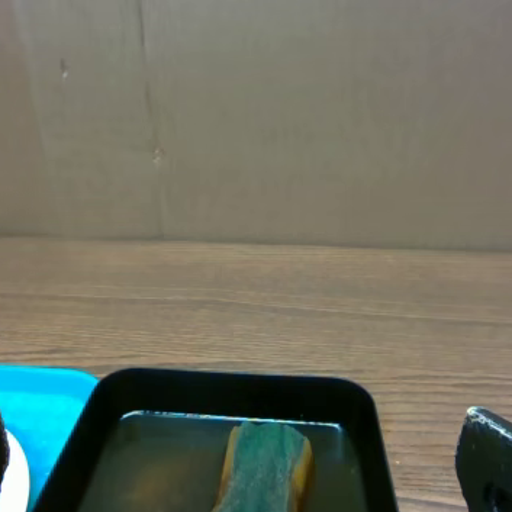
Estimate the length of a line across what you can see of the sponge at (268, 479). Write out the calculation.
Actual span ≈ 4.8 cm
Edges: (224, 467), (305, 489)
Apparent span = √((305 - 224)² + (489 - 467)²) = 84 px
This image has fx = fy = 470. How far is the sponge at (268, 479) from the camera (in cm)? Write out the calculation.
Distance = focal length × actual span / apparent span = 470 × 4.8 / 84 = 26.9 cm
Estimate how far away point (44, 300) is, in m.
0.511
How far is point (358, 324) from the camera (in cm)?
45.7
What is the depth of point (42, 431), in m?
0.339
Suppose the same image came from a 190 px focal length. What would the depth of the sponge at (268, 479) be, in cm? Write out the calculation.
Distance = focal length × actual span / apparent span = 190 × 4.8 / 84 = 10.9 cm
